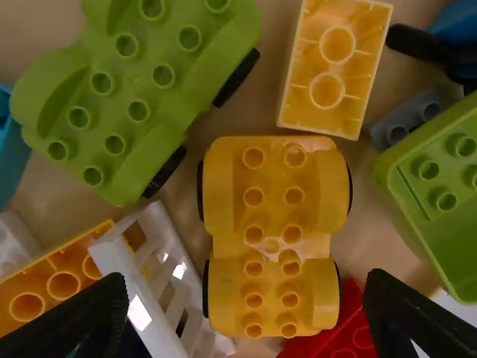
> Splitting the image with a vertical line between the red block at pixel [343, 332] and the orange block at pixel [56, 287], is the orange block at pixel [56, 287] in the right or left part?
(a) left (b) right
a
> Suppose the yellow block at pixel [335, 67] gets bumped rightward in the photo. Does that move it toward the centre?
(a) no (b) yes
a
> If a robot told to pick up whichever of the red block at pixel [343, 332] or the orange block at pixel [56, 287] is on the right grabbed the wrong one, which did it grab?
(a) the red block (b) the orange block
b
